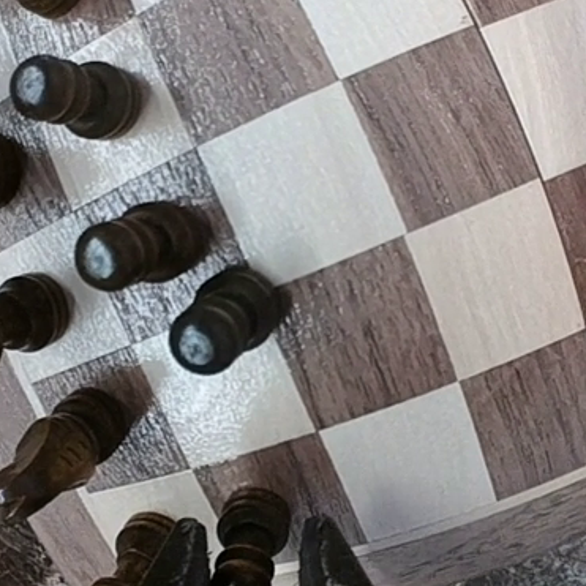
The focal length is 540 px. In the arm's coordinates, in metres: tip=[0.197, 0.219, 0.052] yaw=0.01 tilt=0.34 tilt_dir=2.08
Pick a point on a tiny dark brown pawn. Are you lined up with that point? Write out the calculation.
Tiny dark brown pawn: at (255, 525)
Going straight down, the gripper lands at: (254, 541)
Error right in the image ≈ -0.001 m
Error up in the image ≈ -0.001 m
Image right, in the arm's axes = (cos(yaw), sin(yaw)) = (cos(0.01), sin(0.01)) = (1.000, 0.010)
Image up, in the arm's axes = (-sin(yaw), cos(yaw)) = (-0.010, 1.000)
Move = error right × image right + error up × image up = -0.001 × (1.000, 0.010) + (-0.001) × (-0.010, 1.000) = (-0.001, -0.001) m
Target = tip + move = (0.197, 0.219) + (-0.001, -0.001) = (0.196, 0.218) m
Distance to move = √((-0.001)² + (-0.001)²) = 0.001 m
Lined up (within 0.02 m)? 0.001 < 0.02, so yes
